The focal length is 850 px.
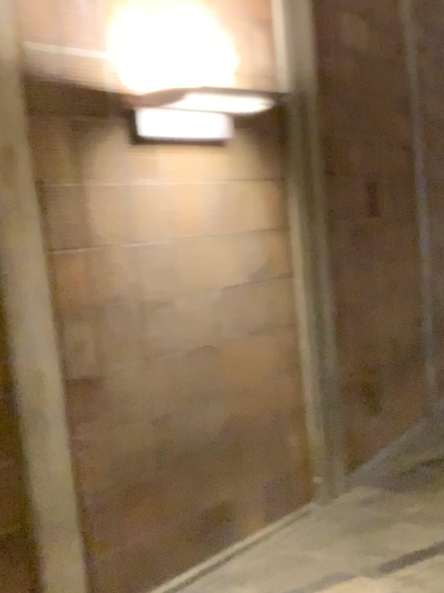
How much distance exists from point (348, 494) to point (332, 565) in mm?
988

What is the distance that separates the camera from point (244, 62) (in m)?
4.41

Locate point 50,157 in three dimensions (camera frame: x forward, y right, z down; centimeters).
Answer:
(332, -66, -53)

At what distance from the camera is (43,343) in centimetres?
322

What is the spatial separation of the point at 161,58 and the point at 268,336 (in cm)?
146

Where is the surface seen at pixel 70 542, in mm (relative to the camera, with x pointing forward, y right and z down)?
(3327, -601, 974)

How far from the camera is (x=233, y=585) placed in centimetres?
372

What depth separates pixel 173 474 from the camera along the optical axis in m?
3.84

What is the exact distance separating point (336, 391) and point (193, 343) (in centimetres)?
126

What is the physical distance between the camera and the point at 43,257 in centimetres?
326

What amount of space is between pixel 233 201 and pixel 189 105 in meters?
0.65

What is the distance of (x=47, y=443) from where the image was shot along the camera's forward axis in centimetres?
324

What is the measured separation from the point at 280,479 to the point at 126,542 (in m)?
1.15

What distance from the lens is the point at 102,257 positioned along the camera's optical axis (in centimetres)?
353

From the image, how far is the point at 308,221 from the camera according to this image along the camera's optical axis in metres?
4.73

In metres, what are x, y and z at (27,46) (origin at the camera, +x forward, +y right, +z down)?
(3.26, -0.73, -0.93)

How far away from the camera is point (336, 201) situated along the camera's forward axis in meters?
4.96
